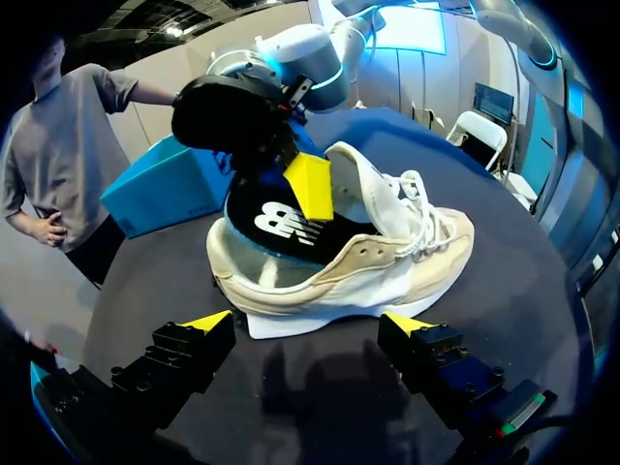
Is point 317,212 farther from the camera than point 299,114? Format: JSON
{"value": false}

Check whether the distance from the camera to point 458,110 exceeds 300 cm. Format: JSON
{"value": false}

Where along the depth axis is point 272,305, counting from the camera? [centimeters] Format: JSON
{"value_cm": 15.2}

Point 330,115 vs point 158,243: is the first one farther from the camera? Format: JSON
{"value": true}

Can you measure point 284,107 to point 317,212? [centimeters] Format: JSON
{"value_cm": 9.5}

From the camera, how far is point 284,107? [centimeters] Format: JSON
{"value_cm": 13.9}

